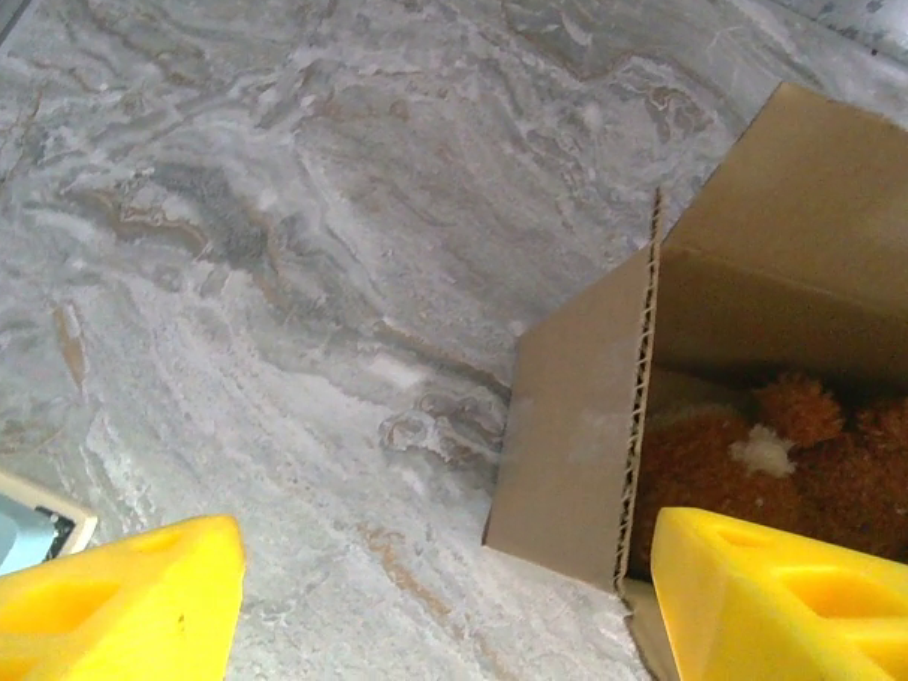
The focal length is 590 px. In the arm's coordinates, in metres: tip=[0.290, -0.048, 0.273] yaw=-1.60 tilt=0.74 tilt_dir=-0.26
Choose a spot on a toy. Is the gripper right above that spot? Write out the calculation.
Toy: at (759, 457)
Where the gripper would land: (352, 498)
Offset right in the picture ≈ 0.191 m
Offset up in the picture ≈ 0.022 m
Picture right, in the arm's axes = (cos(yaw), sin(yaw)) = (cos(-1.60), sin(-1.60)) = (-0.029, -1.000)
Picture up, in the arm's axes = (-sin(yaw), cos(yaw)) = (1.000, -0.029)
Move = offset right × picture right + offset up × picture up = 0.191 × (-0.029, -1.000) + 0.022 × (1.000, -0.029) = (0.016, -0.192) m
New position = tip + move = (0.290, -0.048) + (0.016, -0.192) = (0.306, -0.240) m
Length of the move = √(0.016² + (-0.192)²) = 0.193 m
Lined up (within 0.02 m)? 0.193 ≥ 0.02, so no
